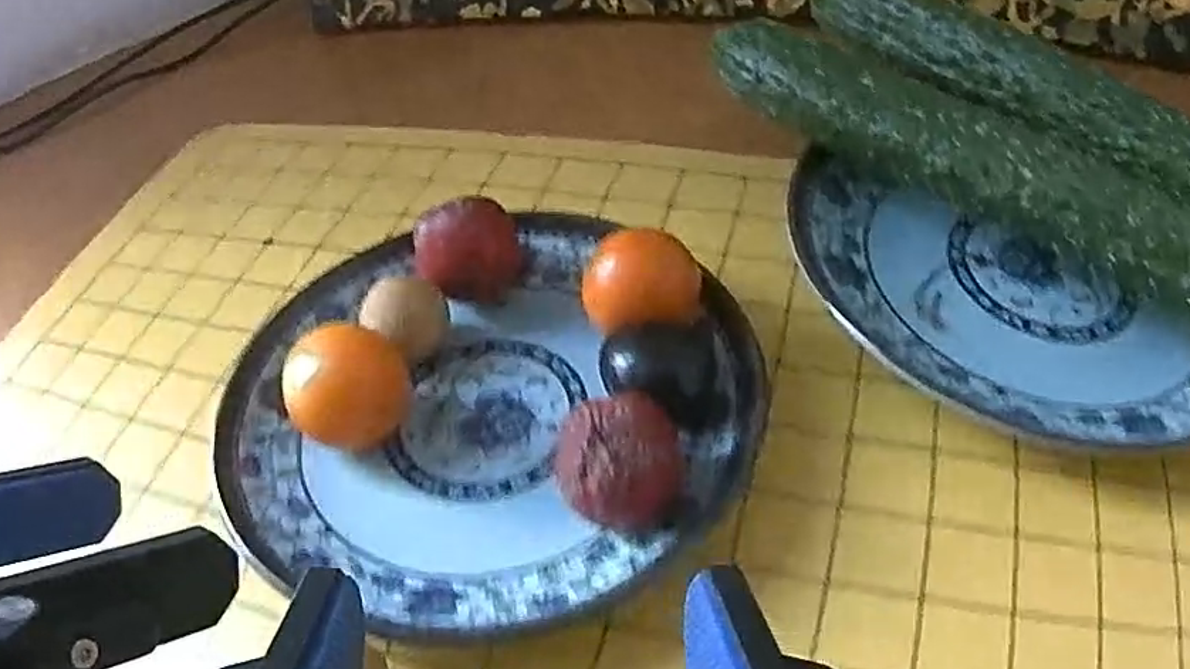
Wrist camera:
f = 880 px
A gripper closing on the orange near [641, 277] needs an opening of about 0.03 m.
Width-wise, the wrinkled red fruit near [617, 463] comes in at 0.03 m.
